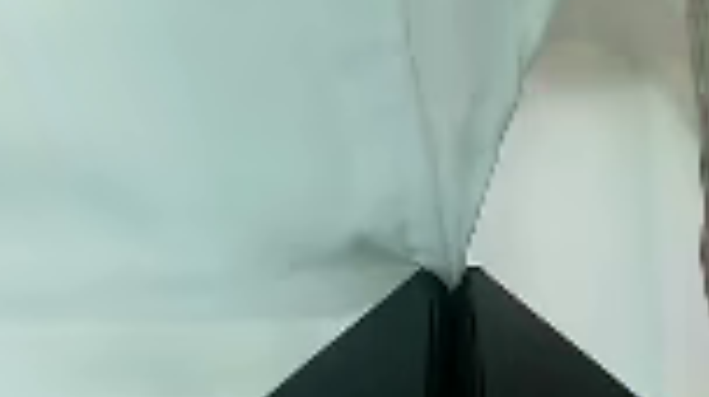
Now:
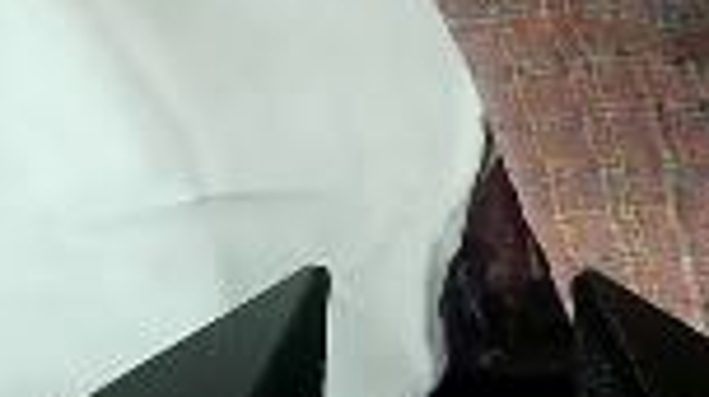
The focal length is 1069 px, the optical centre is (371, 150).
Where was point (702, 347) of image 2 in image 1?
on the gripper
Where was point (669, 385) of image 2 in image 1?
on the gripper
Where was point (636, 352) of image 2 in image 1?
on the gripper
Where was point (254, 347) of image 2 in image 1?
on the gripper
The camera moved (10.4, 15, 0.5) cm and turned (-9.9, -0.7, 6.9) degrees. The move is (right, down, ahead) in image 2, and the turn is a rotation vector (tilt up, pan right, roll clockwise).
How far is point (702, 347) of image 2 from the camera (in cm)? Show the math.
In image 1: it moves with the camera, so can't triangulate
Estimated depth ≈ 13.9 cm
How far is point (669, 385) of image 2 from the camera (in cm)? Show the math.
In image 1: it moves with the camera, so can't triangulate
Estimated depth ≈ 12.9 cm
